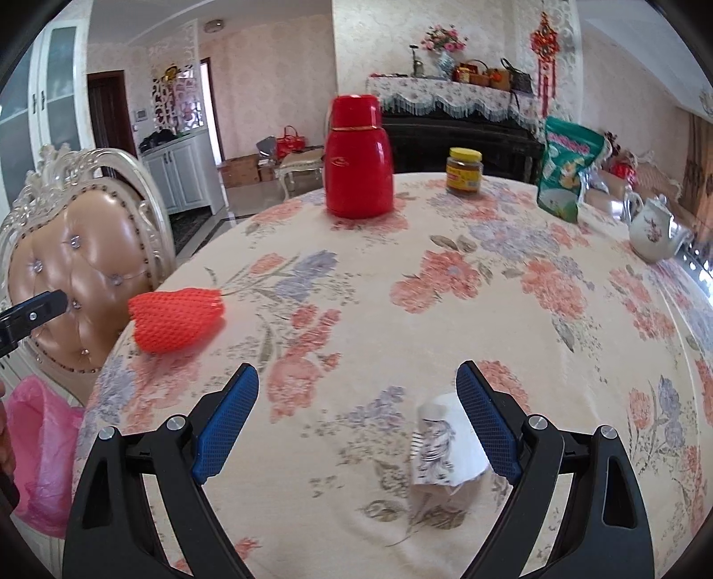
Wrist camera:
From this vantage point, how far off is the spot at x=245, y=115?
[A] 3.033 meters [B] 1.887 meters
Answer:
A
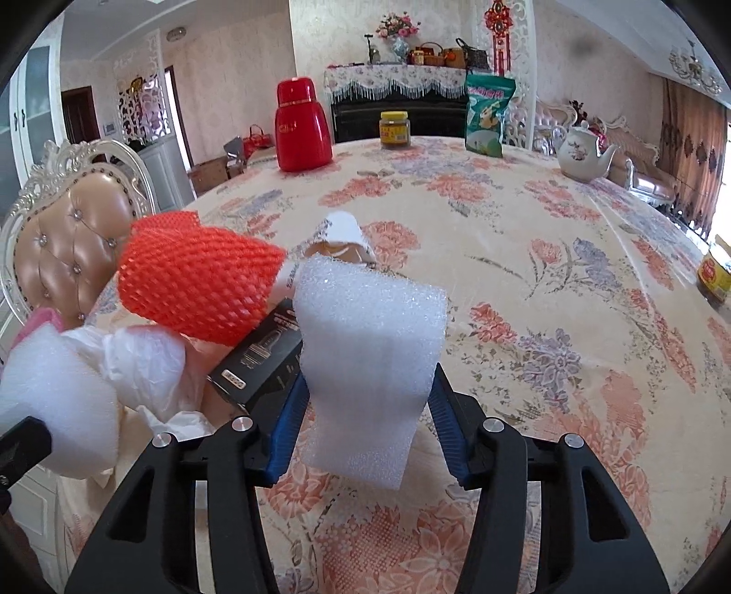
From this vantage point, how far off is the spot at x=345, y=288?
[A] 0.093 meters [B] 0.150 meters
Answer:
A
